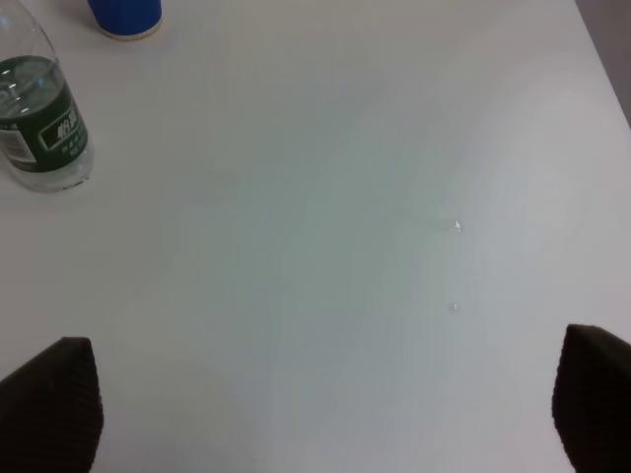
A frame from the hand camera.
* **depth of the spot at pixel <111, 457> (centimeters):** 33
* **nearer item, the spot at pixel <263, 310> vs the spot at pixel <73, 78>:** spot at pixel <263, 310>
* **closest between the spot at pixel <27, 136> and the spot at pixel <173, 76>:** spot at pixel <27, 136>
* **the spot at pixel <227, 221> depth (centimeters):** 43
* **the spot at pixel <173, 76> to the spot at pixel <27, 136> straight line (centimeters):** 16
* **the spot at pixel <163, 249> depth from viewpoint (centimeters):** 41
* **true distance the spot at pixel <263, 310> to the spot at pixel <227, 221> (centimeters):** 8
